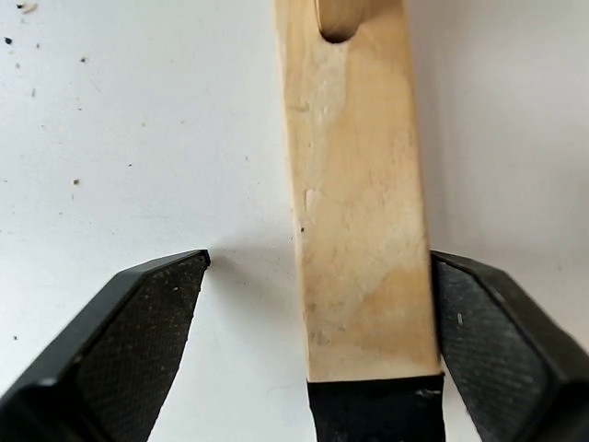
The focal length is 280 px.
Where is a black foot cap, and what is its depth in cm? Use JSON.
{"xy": [374, 409], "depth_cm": 8.0}
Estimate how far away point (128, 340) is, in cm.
6.1
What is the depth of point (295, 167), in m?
0.079
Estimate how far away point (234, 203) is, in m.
0.103
